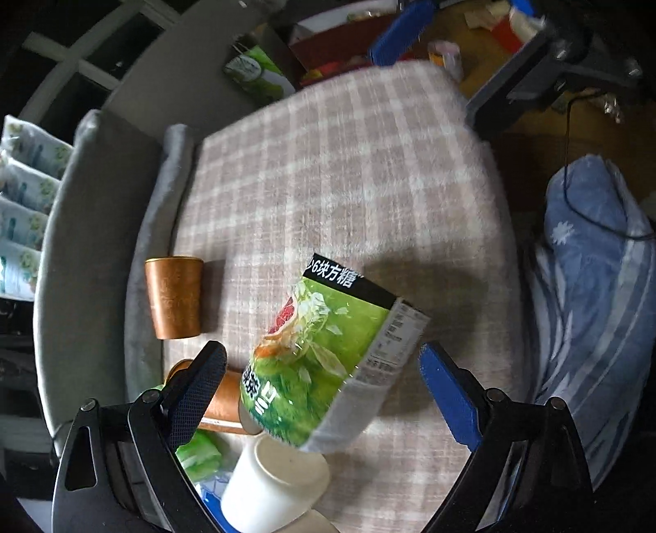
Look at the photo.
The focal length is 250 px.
Prompt: Camera distance of the green-labelled bottle located at (x=323, y=352)? Reply in plain English.
Response: Roughly 0.109 m from the viewpoint.

Prompt: Check the photo: how much farther is the spot at (x=151, y=164) than the spot at (x=130, y=421)? Reply in plain English.
Response: 0.269 m, approximately.

Prompt: Where along the depth axis is the spot at (x=165, y=115), counting from the camera? Reply in plain English.
Response: It's roughly 0.327 m from the lens.

Prompt: Along the viewing direction, how far away is the spot at (x=111, y=275)? Reply in plain English.
Response: Depth: 0.265 m.

Prompt: Looking at this photo, would you say the spot at (x=232, y=427) is nearer to the camera than the spot at (x=324, y=477)?
Response: no

